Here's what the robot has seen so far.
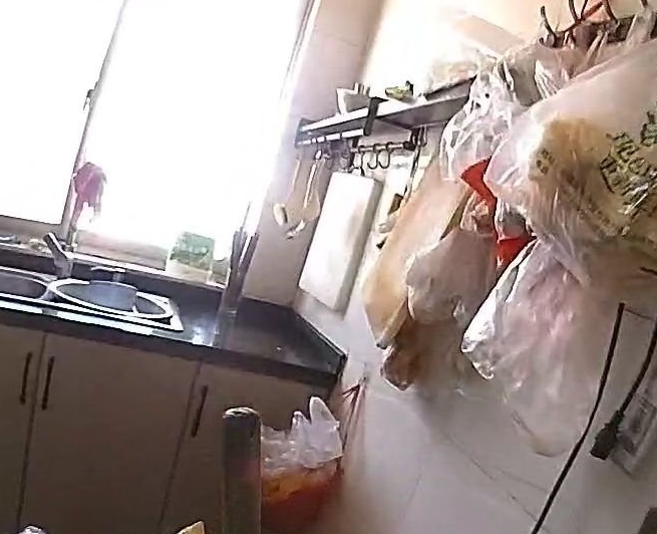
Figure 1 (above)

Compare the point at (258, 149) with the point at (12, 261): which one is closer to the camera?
the point at (12, 261)
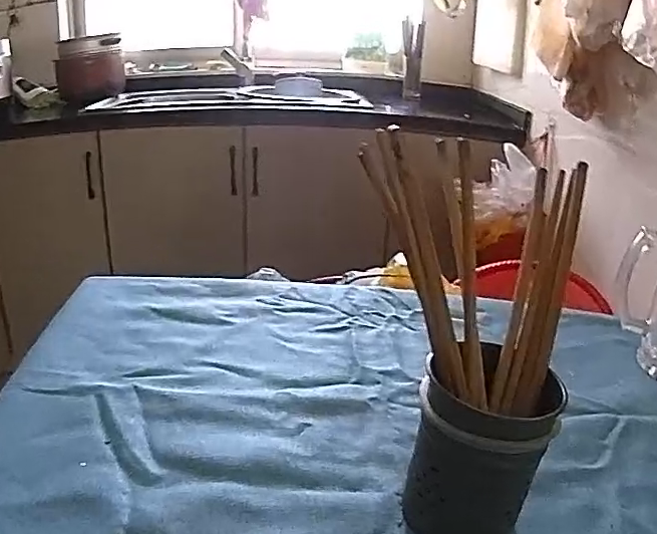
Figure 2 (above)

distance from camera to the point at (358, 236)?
1.61m
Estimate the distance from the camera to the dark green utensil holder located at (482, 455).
0.30m
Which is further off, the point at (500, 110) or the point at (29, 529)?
the point at (500, 110)
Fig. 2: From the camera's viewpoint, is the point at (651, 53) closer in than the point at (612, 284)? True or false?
true
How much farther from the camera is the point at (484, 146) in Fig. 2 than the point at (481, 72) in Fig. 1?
0.64m
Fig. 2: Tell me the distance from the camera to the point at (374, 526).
0.34m
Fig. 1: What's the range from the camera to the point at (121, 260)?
1.89m
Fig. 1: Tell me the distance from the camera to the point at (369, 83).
1.84m
